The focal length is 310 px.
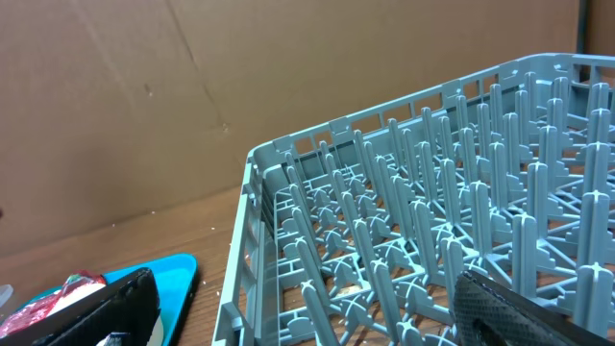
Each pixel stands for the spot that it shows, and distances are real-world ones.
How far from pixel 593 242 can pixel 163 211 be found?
26.03 inches

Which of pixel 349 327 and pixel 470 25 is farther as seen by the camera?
pixel 470 25

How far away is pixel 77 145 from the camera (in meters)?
0.601

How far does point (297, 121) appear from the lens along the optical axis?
595 mm

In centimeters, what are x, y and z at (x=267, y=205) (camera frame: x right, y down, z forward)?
(-5.3, 4.8, 44.9)

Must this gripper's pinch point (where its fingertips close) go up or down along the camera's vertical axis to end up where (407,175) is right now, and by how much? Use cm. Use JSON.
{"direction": "up", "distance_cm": 2.9}

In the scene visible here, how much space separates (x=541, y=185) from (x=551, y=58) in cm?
27.9

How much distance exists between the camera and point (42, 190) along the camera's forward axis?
64.1 centimetres

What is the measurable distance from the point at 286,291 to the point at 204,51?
1.371ft

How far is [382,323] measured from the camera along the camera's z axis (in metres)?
0.272

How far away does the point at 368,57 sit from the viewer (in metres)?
0.548

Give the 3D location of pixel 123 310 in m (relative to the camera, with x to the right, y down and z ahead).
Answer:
(-0.046, 0.035, 0.078)

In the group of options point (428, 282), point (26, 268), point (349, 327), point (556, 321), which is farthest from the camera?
point (26, 268)

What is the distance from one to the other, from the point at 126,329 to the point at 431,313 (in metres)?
0.238

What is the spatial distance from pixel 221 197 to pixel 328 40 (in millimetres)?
356

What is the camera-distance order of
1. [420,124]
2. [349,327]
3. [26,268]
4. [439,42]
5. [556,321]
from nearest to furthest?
[556,321], [349,327], [420,124], [439,42], [26,268]

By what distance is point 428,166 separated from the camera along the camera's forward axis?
37.3 cm

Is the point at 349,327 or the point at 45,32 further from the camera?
the point at 45,32

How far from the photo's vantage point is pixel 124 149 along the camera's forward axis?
60.7 centimetres

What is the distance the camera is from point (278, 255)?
38.6cm

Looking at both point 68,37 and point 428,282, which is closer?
point 428,282

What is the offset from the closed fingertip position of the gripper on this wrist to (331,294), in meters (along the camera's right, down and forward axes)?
(0.026, 0.087, 0.214)

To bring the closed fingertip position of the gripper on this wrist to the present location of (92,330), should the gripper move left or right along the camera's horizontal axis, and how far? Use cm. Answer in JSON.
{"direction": "left", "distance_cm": 4.6}

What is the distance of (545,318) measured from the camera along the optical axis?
0.208 feet

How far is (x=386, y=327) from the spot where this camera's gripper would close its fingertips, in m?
0.195

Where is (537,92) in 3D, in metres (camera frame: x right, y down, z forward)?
(0.355, -0.120, 0.470)

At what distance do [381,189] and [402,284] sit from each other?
19.0 cm
